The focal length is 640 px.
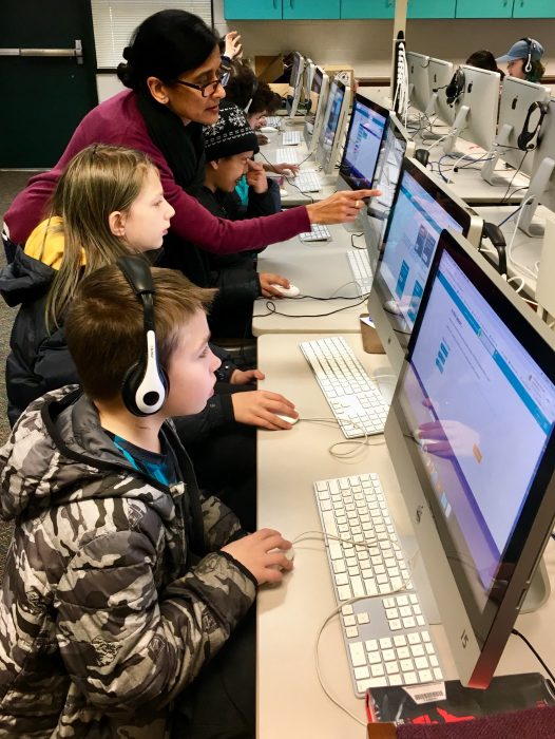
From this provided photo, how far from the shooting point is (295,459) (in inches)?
48.3

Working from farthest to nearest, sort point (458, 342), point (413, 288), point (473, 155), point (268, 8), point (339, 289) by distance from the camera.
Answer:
point (268, 8) > point (473, 155) > point (339, 289) > point (413, 288) > point (458, 342)

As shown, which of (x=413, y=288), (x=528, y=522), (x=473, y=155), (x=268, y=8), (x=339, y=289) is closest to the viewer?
(x=528, y=522)

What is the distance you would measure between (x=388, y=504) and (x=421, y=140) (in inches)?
137

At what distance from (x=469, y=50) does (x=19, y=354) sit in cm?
626

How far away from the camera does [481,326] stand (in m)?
0.76

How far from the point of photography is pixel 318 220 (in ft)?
5.97

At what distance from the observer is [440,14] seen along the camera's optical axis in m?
5.84

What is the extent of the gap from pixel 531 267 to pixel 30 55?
544 cm

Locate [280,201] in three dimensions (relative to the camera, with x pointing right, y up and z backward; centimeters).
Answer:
(1, 75, -286)

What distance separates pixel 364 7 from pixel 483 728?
251 inches

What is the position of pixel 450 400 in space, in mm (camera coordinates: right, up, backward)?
(232, -42, -868)

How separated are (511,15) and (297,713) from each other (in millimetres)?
6639

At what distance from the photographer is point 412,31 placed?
6.20 meters

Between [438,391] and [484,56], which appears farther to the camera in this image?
[484,56]

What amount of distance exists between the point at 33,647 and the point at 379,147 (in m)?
1.74

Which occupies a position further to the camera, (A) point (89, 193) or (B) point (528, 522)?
(A) point (89, 193)

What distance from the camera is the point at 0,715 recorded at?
94 cm

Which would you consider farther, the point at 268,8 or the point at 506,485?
the point at 268,8

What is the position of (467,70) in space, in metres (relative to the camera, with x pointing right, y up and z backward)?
(0.99, 1.55, -3.34)

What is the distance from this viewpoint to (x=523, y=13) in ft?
19.3

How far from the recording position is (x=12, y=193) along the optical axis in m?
5.51

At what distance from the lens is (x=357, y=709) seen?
771 millimetres
